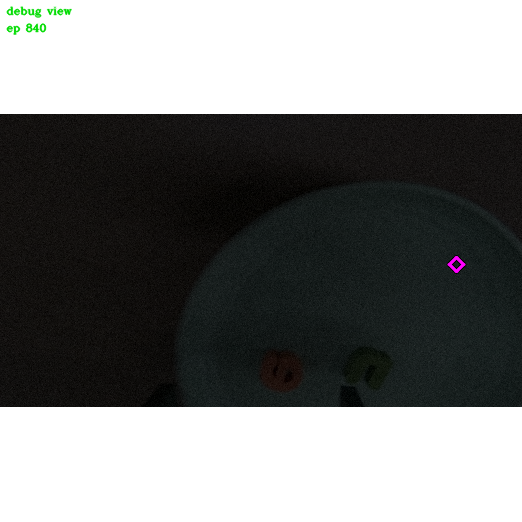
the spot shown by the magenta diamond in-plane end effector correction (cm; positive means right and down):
[10.6, -6.3]
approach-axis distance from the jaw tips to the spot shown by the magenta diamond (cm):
2.8
